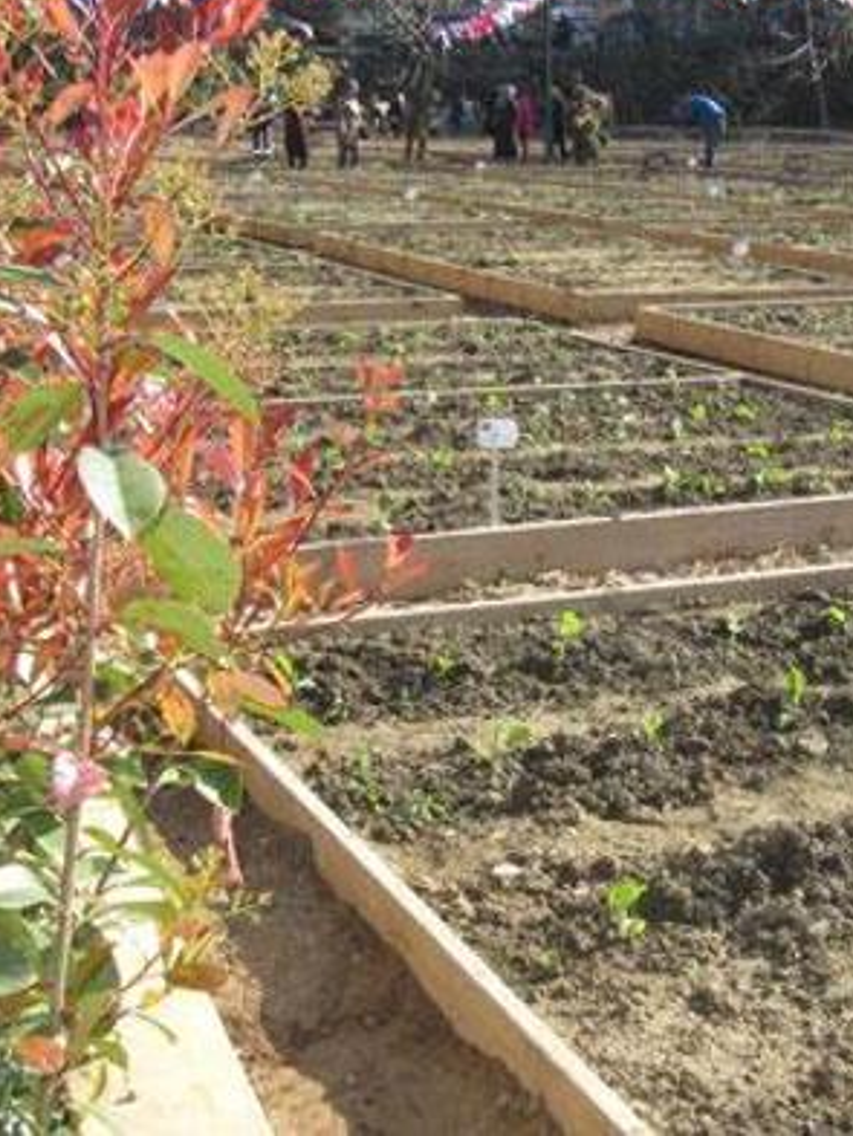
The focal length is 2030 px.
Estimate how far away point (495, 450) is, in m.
6.324
